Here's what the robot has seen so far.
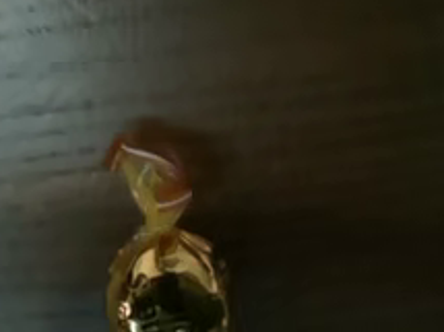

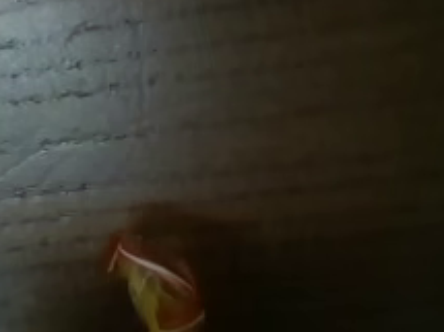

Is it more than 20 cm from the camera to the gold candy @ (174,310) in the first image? Nope.
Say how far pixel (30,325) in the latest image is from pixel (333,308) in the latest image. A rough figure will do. Approx. 4 cm.
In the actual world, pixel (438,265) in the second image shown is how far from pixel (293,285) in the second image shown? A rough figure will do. Approx. 2 cm.
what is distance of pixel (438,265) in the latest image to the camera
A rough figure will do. Approx. 10 cm.
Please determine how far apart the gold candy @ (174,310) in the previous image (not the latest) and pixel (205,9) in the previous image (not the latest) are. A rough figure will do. Approx. 5 cm.
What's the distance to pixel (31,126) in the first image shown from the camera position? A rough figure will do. Approx. 11 cm.
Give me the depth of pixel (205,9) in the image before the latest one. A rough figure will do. Approx. 11 cm.
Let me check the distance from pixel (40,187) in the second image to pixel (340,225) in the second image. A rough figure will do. Approx. 4 cm.
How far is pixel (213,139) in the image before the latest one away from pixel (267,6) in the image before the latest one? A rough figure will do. Approx. 2 cm.
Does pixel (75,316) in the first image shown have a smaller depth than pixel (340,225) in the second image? Nope.
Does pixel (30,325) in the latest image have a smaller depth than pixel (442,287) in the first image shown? Yep.
